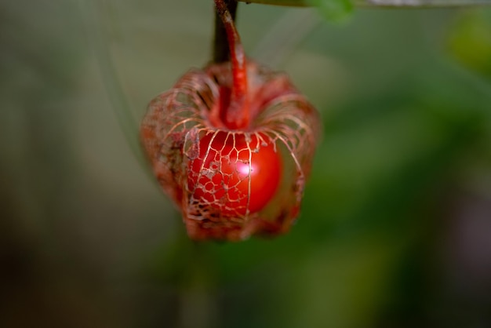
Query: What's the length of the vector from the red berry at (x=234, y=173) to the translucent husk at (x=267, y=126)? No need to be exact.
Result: 11 millimetres.
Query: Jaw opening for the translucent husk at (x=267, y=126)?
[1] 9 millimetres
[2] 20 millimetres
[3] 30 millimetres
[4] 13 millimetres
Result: 3
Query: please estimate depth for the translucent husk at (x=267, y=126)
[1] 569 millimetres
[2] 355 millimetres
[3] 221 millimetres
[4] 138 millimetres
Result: 4
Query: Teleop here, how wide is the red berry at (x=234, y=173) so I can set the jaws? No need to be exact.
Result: 15 millimetres.
